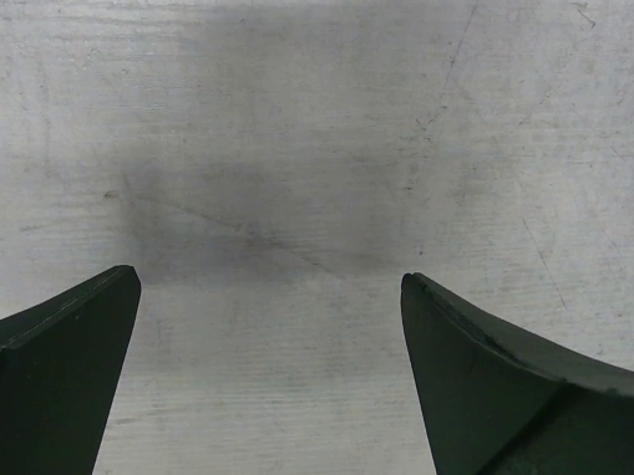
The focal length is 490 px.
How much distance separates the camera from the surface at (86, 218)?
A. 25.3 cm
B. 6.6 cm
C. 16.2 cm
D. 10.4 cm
C
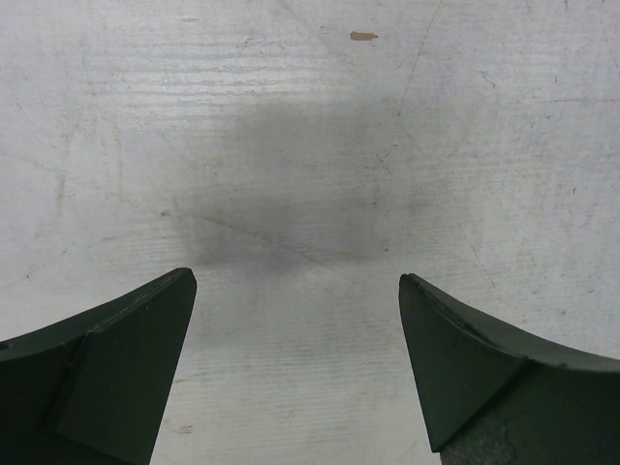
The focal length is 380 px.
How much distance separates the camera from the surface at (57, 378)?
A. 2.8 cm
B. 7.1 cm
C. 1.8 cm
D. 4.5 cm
B
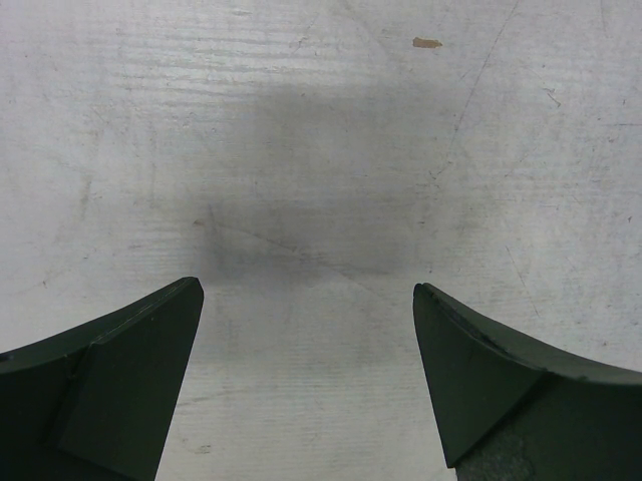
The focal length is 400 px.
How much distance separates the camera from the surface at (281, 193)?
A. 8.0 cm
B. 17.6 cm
B
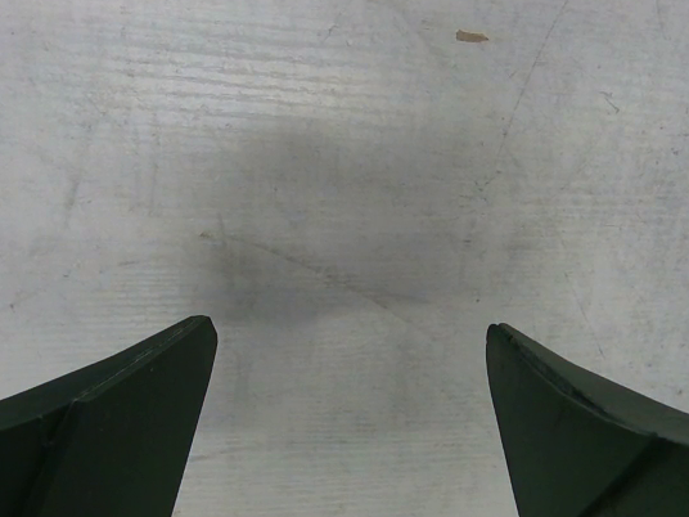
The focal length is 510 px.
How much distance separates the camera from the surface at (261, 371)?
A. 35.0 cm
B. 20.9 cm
B
